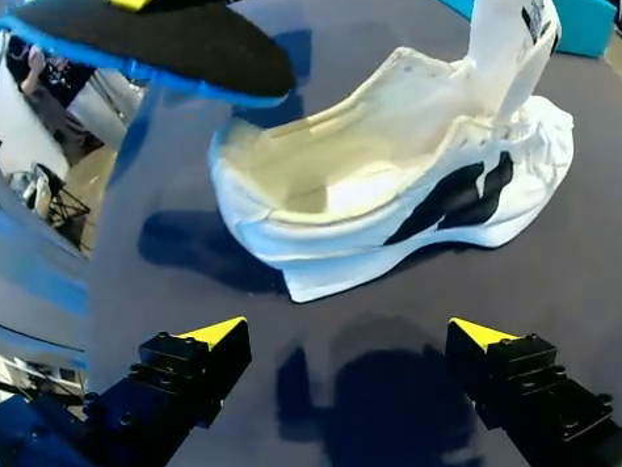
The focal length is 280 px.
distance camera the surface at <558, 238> about 0.164 metres
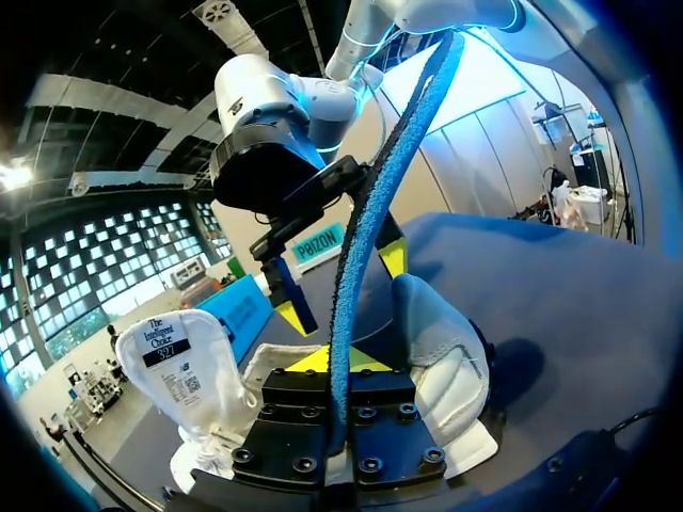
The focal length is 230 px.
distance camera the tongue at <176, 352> about 0.110 metres
